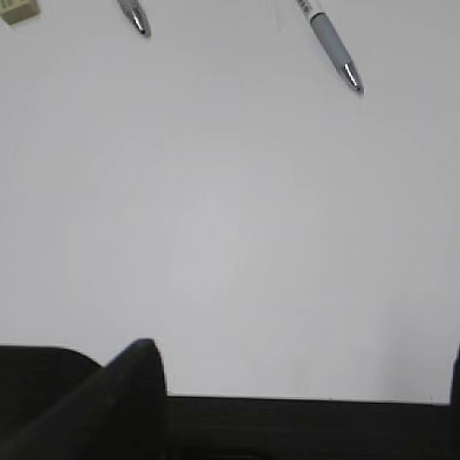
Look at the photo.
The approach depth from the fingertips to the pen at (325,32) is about 0.27m.
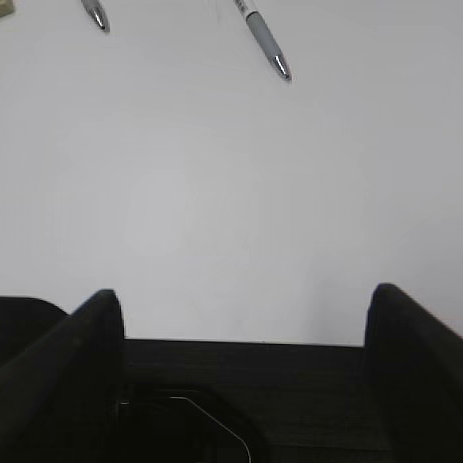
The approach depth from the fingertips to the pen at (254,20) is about 0.28m.
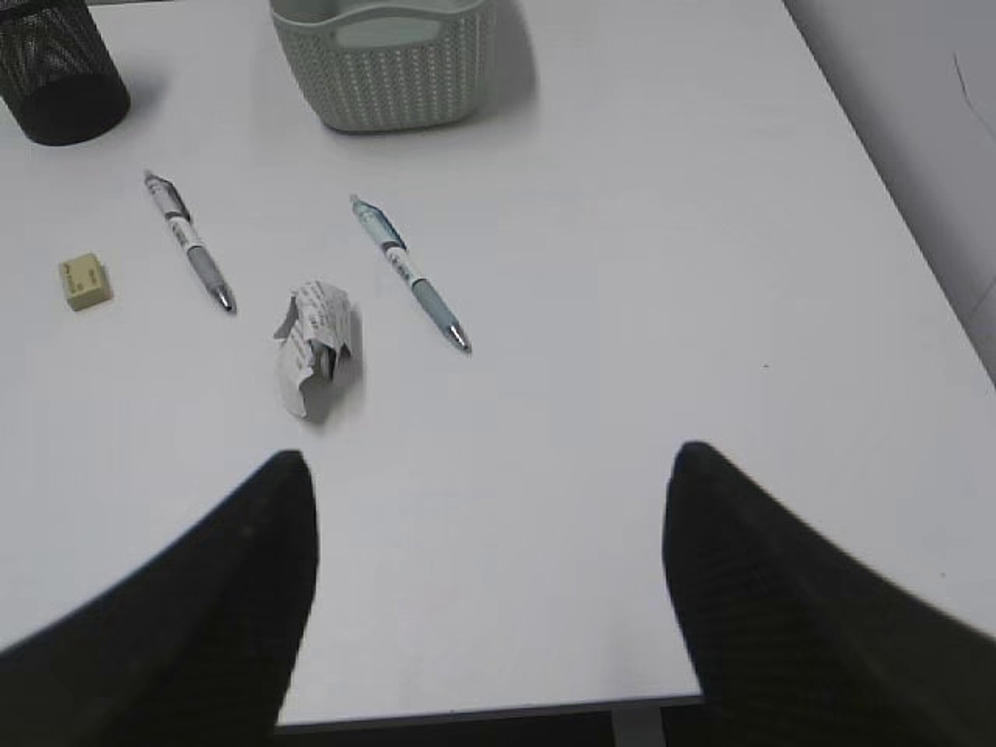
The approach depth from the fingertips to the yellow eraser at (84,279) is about 0.33m.
